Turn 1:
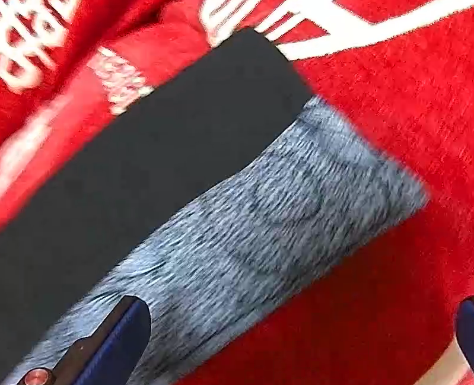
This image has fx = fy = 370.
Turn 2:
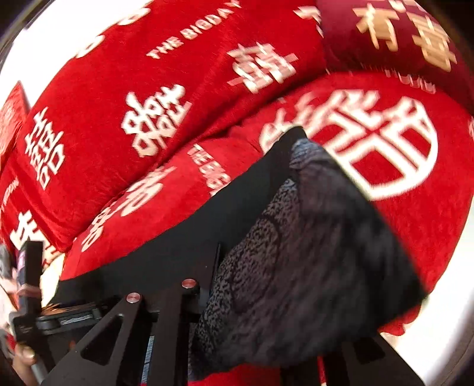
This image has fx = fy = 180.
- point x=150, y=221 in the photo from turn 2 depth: 273 mm
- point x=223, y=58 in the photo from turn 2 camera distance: 345 mm
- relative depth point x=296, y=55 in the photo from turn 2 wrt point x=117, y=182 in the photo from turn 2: -93 mm
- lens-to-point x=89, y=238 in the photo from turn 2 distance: 383 mm
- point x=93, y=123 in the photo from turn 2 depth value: 343 mm
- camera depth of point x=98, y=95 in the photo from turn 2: 319 mm
